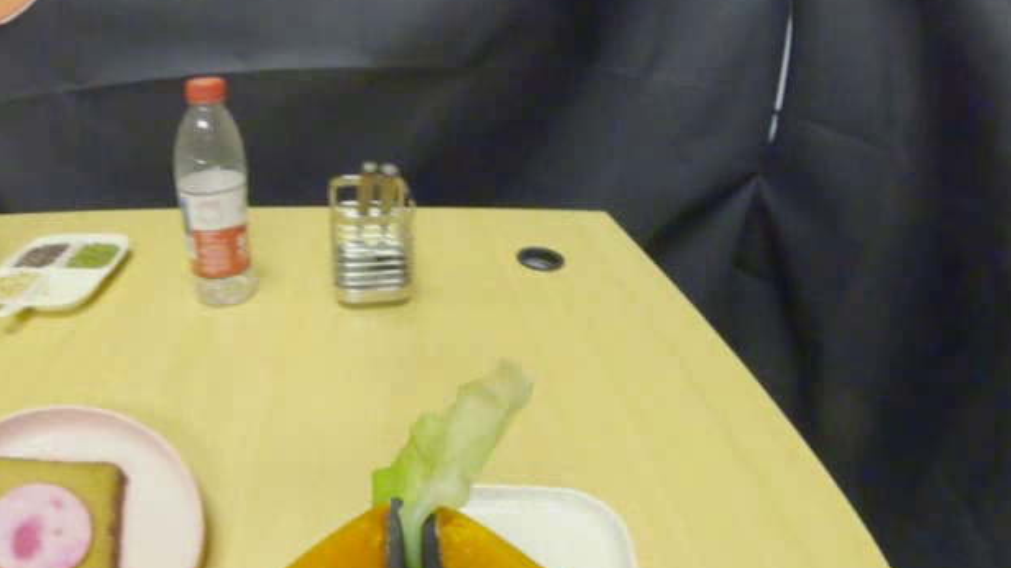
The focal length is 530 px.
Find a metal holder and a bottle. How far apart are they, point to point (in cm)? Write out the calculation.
Metal holder: at (371, 238), depth ≈ 48.7 cm
Bottle: at (214, 196), depth ≈ 42.6 cm
Difference across the image ≈ 13.9 cm
Depth difference = 48.7 − 42.6 = 6.1 cm
Straight-line distance = √(difference across the image² + depth difference²) = √(13.9² + 6.1²) = 15.2 cm
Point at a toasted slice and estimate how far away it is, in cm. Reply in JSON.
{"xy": [48, 531], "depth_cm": 19.9}
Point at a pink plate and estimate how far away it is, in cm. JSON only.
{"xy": [151, 471], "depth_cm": 27.2}
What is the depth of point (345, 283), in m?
0.495
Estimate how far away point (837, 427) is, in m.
0.624
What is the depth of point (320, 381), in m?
0.398
